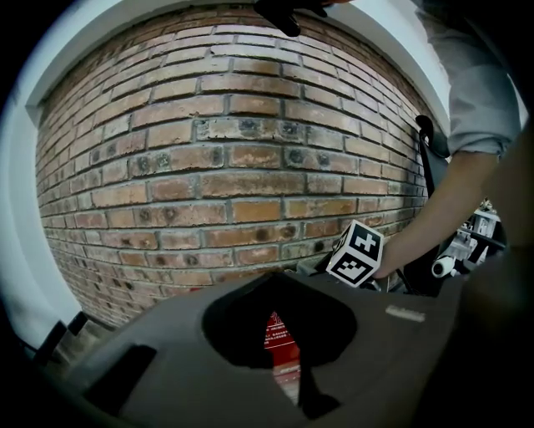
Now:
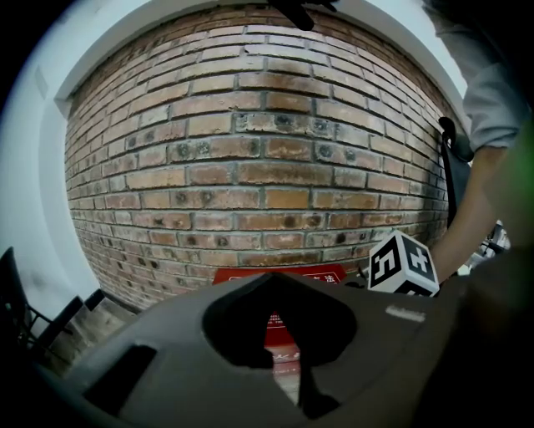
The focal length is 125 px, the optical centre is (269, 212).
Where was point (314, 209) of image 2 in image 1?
[287, 219]
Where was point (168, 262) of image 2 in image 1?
[142, 283]
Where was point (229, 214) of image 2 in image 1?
[195, 231]
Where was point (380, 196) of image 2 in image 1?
[358, 199]
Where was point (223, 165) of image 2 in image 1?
[184, 178]
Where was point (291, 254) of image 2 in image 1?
[267, 268]
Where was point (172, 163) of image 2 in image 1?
[133, 178]
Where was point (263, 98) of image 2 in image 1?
[226, 101]
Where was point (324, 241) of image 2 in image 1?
[301, 251]
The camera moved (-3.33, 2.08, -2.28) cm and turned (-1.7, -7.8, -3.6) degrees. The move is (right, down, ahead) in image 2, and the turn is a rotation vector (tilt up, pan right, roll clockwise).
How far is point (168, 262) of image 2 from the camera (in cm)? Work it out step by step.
Same point in image 1: (142, 283)
Lens distortion: too large to triangulate
Estimated depth ≈ 34.3 cm
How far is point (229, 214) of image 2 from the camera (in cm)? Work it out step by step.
Same point in image 1: (195, 231)
Lens distortion: too large to triangulate
Estimated depth ≈ 30.9 cm
